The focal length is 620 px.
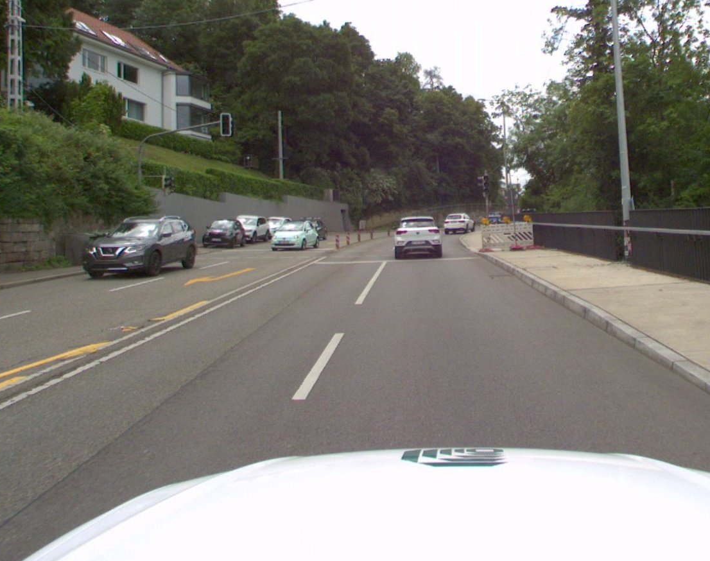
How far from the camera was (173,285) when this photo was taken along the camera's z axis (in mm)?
16156

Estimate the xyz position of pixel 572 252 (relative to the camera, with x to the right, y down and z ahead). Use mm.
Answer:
(6919, -844, 18936)

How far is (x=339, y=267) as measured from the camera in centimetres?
2017

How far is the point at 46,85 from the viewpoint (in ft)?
157

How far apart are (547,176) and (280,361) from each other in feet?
121

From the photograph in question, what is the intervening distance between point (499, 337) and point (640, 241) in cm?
747

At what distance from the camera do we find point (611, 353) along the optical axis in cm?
642

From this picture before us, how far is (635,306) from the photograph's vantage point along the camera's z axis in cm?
825

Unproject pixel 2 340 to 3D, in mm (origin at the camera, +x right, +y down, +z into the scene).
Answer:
(-4710, 753, 9430)

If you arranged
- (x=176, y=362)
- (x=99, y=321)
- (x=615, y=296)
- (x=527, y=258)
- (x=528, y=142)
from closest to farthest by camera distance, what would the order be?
(x=176, y=362), (x=615, y=296), (x=99, y=321), (x=527, y=258), (x=528, y=142)

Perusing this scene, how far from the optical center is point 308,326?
9.41 meters

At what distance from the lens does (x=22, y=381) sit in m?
6.84

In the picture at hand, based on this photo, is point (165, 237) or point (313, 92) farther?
point (313, 92)

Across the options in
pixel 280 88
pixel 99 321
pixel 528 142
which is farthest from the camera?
pixel 280 88

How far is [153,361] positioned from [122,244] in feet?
37.9

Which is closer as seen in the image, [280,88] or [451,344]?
[451,344]

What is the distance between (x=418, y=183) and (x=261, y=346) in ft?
225

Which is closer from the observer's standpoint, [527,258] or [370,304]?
[370,304]

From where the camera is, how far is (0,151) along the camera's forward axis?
19427mm

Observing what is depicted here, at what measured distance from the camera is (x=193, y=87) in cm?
6289

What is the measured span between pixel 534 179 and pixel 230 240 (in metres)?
24.7

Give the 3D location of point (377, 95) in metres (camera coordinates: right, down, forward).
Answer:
(2.96, -22.50, 75.00)

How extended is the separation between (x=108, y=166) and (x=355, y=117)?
4609 cm
